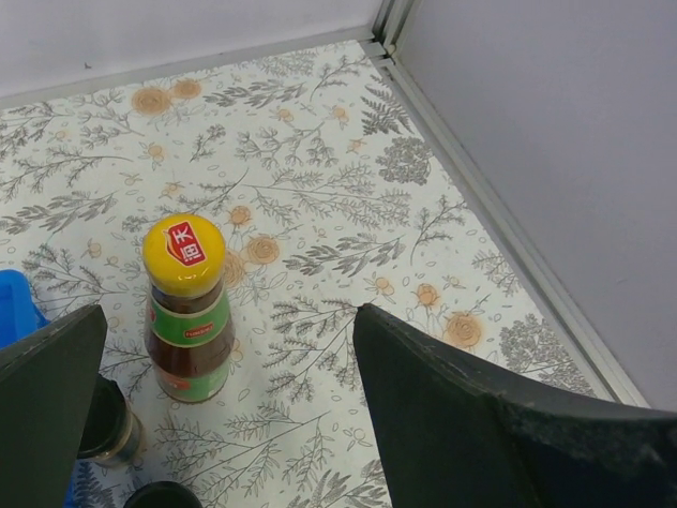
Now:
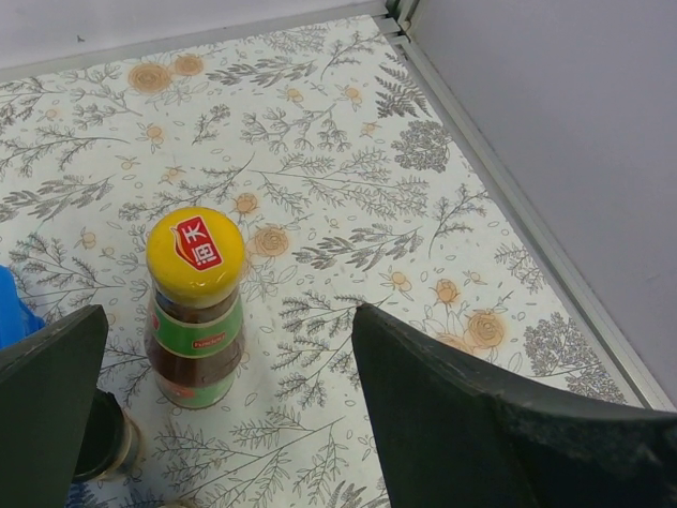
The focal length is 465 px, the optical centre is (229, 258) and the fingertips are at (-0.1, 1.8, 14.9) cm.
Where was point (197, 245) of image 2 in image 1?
[185, 245]
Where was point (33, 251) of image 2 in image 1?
[44, 260]
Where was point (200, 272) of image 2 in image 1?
[187, 267]
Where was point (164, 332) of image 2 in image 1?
[160, 324]
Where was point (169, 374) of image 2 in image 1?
[167, 367]
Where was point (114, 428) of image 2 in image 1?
[116, 412]
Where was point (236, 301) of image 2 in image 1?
[221, 295]
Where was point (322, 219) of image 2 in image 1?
[311, 229]
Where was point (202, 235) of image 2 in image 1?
[189, 236]
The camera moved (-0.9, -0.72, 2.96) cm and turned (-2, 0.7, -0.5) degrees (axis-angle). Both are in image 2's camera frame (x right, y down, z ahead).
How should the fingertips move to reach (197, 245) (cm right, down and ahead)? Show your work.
In image 1: (185, 245)
Lens distortion: small
With the camera's turn undone = (185, 245) rotated by (2, -0.7, 0.5) degrees = (179, 228)
Shift in x = 179 - 197 = -18 px
Pixels from centre = 179 - 229 = -50 px
Depth = (focal length × move right - pixels from centre × move ahead) / shift = (465 × (-0.9) - (-50) × 2.96) / (-18) = (-418.5 - (-148)) / (-18) = -270.5 / (-18) = 15.0 cm
Right of the camera = (x - centre x) × depth / focal length = (197 - 229) × 15.0 / 465 = -1.0 cm
Down from the camera = (y - centre y) × depth / focal length = (245 - 258) × 15.0 / 465 = -0.4 cm
From the fingertips = (right, down, depth) - fingertips = (-1.0, -0.4, 15.0) - (-0.1, 1.8, 14.9) = (-0.9, -2.2, 0.1) cm
Between the fingers? no
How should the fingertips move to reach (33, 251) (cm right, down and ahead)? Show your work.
In image 1: (44, 260)
Lens distortion: small
With the camera's turn undone = (44, 260) rotated by (2, -0.7, 0.5) degrees = (37, 242)
Shift in y = 242 - 251 = -9 px, too small to triangulate
Depth ≈ 35.4 cm
Right of the camera = (x - centre x) × depth / focal length = (33 - 229) × 35.4 / 465 = -14.9 cm
Down from the camera = (y - centre y) × depth / focal length = (251 - 258) × 35.4 / 465 = -0.5 cm
From the fingertips = (right, down, depth) - fingertips = (-14.9, -0.5, 35.4) - (-0.1, 1.8, 14.9) = (-14.8, -2.3, 20.5) cm
Between the fingers? no
